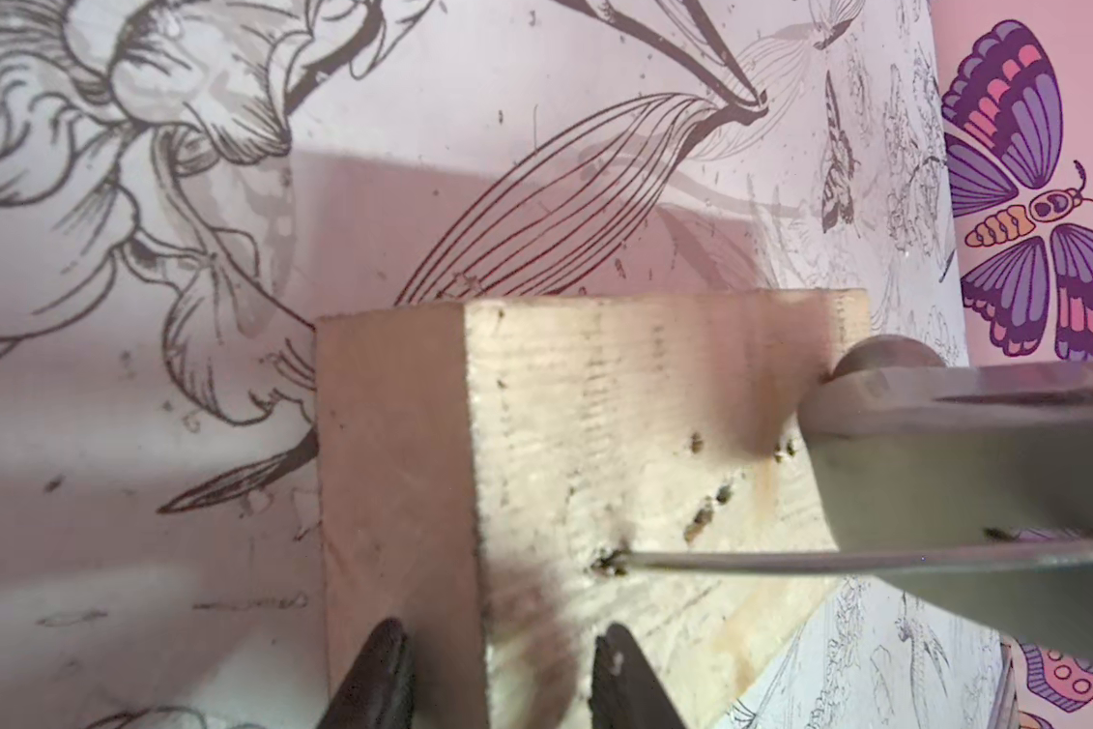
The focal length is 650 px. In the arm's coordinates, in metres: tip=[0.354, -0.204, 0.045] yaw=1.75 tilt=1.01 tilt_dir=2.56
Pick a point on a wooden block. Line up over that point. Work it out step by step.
Wooden block: pixel (535, 433)
Going straight down, the gripper lands at: (509, 658)
Error right in the image ~ -0.001 m
Error up in the image ~ 0.031 m
Image right, in the arm's axes = (cos(yaw), sin(yaw)) = (cos(1.75), sin(1.75)) = (-0.178, 0.984)
Image up, in the arm's axes = (-sin(yaw), cos(yaw)) = (-0.984, -0.178)
Move = error right * image right + error up * image up = -0.001 * (-0.178, 0.984) + 0.031 * (-0.984, -0.178) = (-0.030, -0.007) m
Target = tip + move = (0.354, -0.204) + (-0.030, -0.007) = (0.324, -0.211) m
Length of the move = sqrt((-0.030)**2 + (-0.007)**2) = 0.031 m
Already lined up (within 0.02 m)? 0.031 >= 0.02, so no
